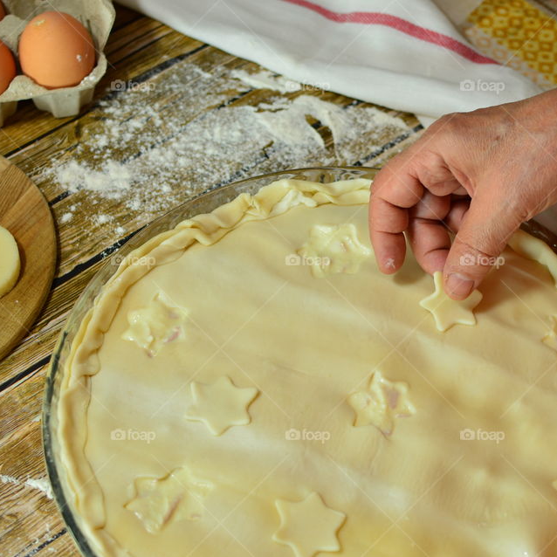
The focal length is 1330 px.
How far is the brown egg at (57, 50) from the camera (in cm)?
74.3
